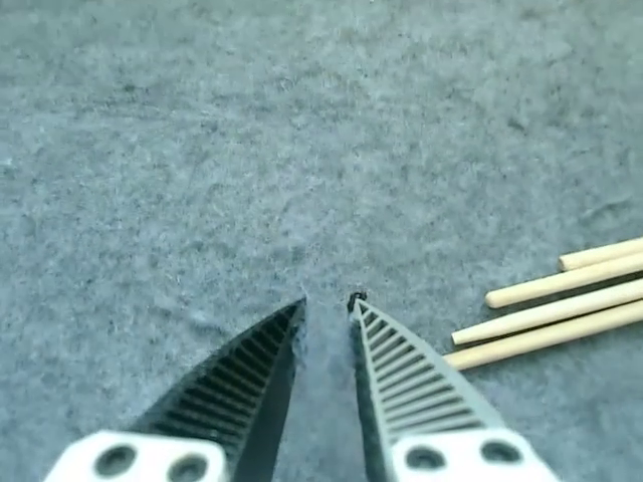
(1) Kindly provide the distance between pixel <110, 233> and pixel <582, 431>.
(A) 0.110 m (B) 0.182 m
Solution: (B)
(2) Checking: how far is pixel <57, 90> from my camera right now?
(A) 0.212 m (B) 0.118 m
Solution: (A)
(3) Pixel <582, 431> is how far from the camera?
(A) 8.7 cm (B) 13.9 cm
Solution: (B)
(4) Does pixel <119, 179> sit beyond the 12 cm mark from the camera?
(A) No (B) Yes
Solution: (B)
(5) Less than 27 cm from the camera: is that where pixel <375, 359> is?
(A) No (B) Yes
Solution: (B)
